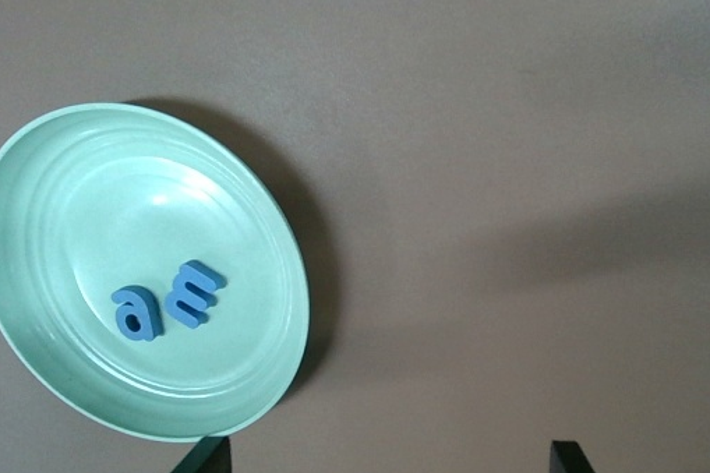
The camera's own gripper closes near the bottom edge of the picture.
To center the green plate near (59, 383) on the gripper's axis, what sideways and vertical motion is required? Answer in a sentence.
To center the green plate near (59, 383) on the tool axis, the gripper moves 0.216 meters to the left and 0.027 meters down.

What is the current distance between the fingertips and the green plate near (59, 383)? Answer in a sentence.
The gap from the gripper tips to the green plate near (59, 383) is around 0.273 meters.

